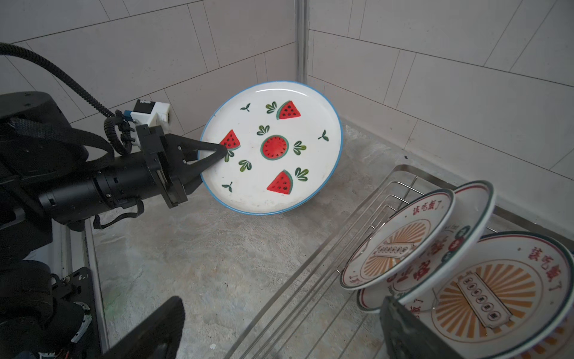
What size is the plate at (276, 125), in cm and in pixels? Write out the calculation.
Real size ~ 20.0 cm
Edges: (270, 82), (272, 214)
Size in the image = sqrt((272 - 270)**2 + (214 - 82)**2) = 132 px
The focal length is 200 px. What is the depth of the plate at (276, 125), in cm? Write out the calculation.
Depth = focal length * real size / size in the image = 200 * 20.0 / 132 = 30.3 cm
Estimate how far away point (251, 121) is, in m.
0.32
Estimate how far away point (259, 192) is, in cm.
27.3
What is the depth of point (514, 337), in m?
0.17
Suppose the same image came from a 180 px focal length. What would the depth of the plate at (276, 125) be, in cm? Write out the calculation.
Depth = focal length * real size / size in the image = 180 * 20.0 / 132 = 27.3 cm
